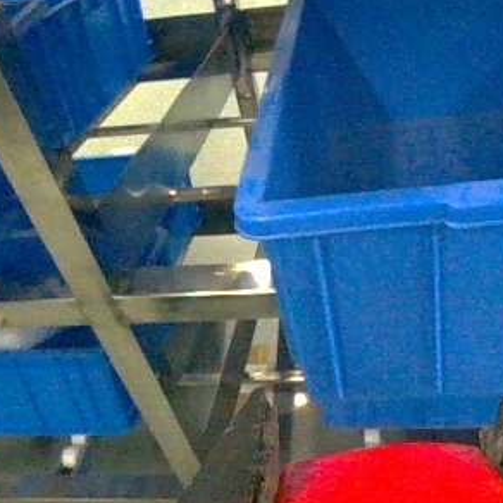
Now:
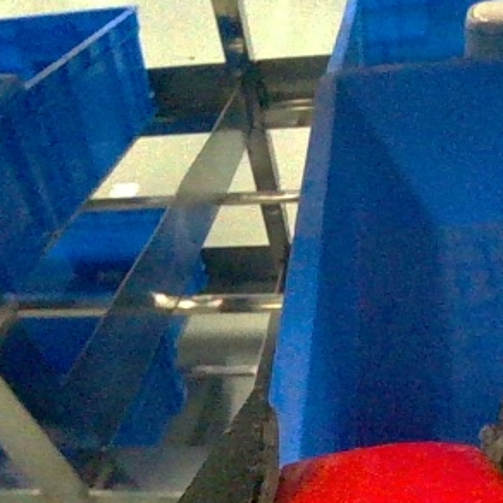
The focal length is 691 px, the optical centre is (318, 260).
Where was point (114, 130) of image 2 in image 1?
[118, 65]
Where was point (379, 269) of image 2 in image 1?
[344, 150]
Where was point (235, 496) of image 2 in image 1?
on the gripper
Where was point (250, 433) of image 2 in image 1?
on the gripper
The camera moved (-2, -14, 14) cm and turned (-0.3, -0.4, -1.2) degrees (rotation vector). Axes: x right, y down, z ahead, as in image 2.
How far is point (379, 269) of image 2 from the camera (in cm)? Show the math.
Same point in image 1: (344, 150)
Lens distortion: small
With the camera's turn undone = (344, 150) rotated by (0.3, 0.4, 1.2) degrees = (351, 147)
Disparity in y = 147 - 269 = -122 px
Pixels from centre = 147 - 260 = -113 px
Depth = (focal length · move down - pixels from centre · move ahead) / disparity = (691 · (-14) - (-113) · 14) / (-122) = (-9674 - (-1582)) / (-122) = -8092 / (-122) = 66.3 cm
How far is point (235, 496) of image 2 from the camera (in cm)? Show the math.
Same point in image 1: it moves with the camera, so can't triangulate
Depth ≈ 7.2 cm
